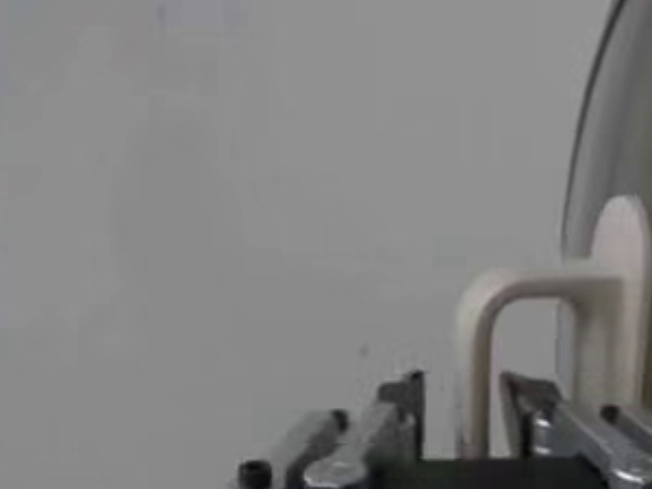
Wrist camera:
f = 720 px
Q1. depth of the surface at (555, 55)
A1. That's 45.6 cm.

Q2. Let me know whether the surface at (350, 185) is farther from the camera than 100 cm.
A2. No

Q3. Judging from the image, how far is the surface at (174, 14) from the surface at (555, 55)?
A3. It's about 25.2 cm.

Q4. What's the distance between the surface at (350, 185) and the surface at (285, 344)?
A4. My estimate is 11.7 cm.

